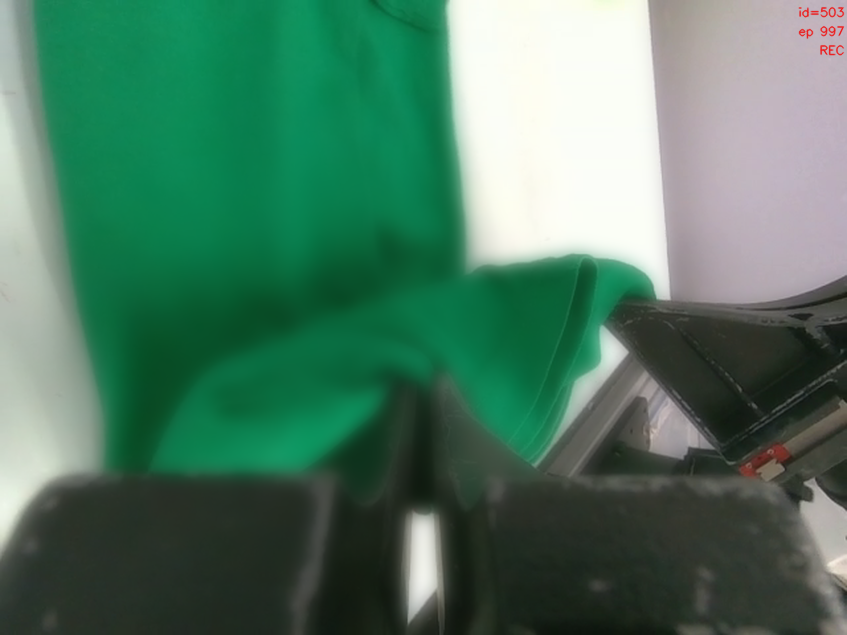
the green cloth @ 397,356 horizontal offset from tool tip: left by 6mm
